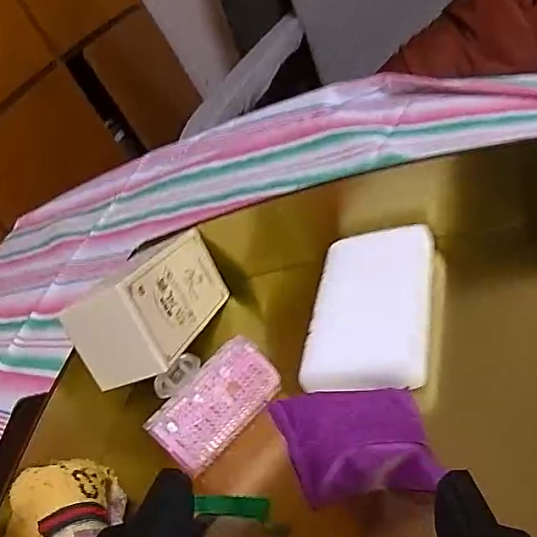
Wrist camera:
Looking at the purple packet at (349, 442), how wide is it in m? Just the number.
0.049
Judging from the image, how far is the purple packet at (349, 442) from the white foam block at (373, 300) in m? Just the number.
0.090
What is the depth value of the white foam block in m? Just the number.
0.248
